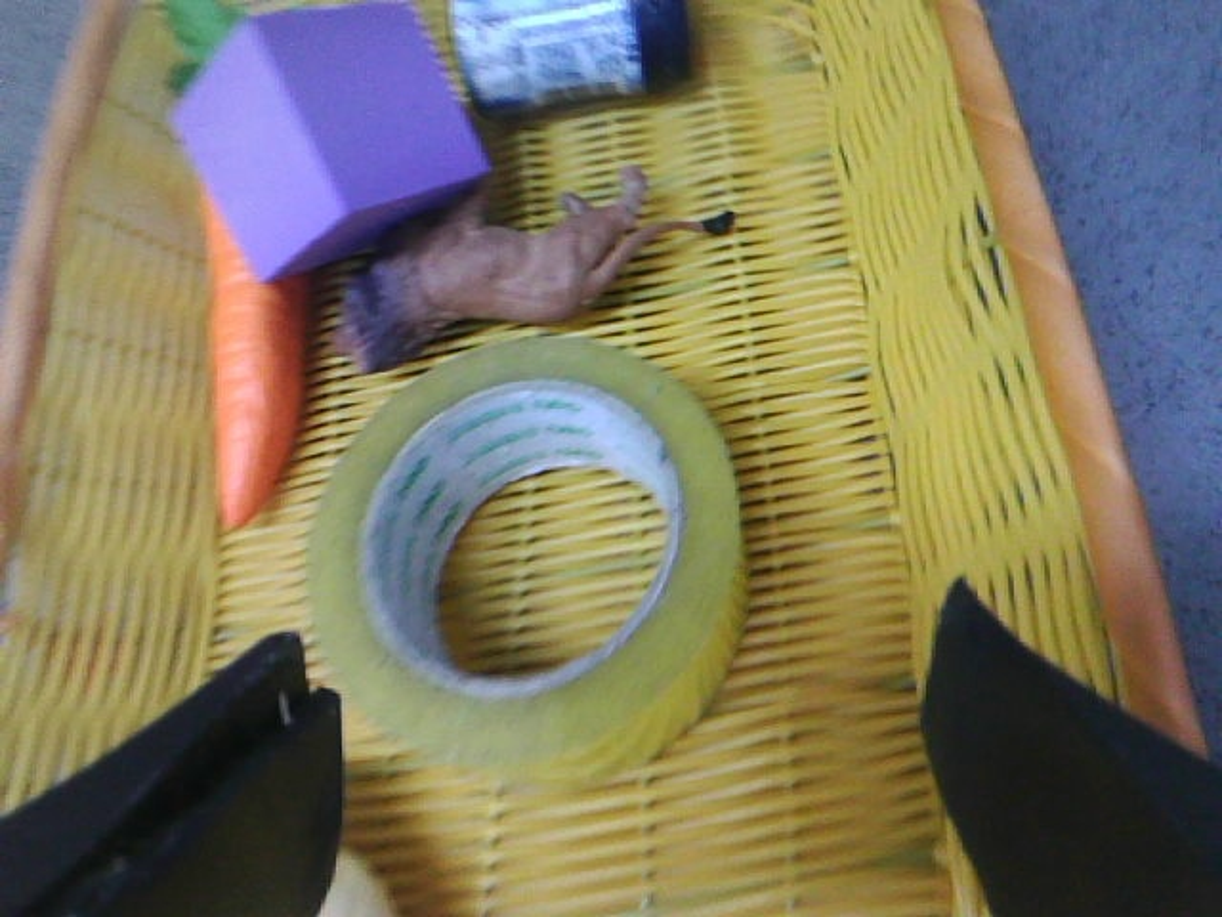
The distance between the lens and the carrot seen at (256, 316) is 306 millimetres.
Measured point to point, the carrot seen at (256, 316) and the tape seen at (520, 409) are 104 millimetres apart.
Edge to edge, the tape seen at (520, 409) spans 111 millimetres.
